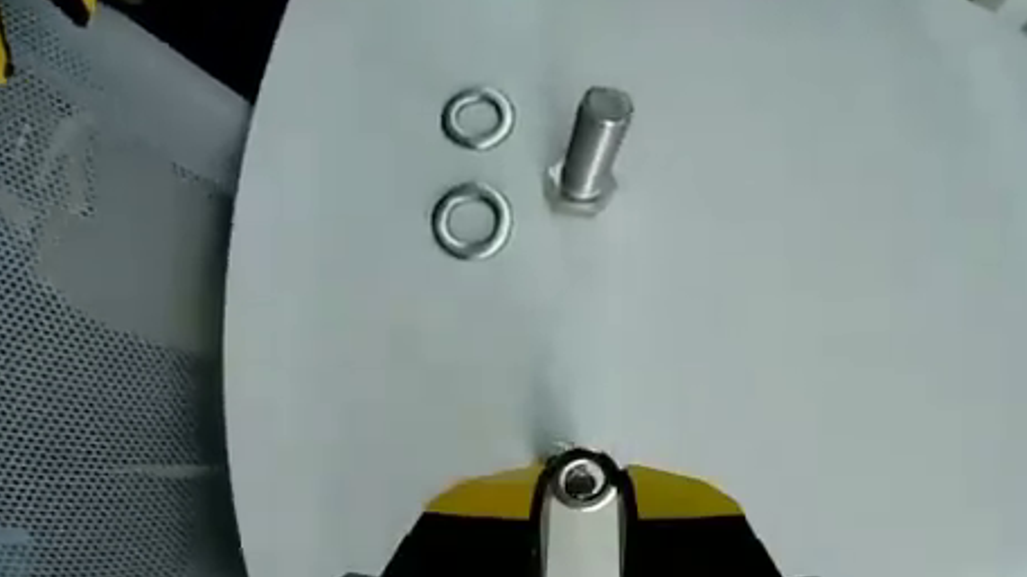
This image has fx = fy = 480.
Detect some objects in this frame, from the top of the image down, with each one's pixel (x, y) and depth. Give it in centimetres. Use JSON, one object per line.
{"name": "metal washer", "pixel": [451, 111], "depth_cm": 22.5}
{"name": "silver metal bolt", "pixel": [584, 181], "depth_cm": 19.3}
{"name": "metal washer", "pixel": [460, 194], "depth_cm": 21.2}

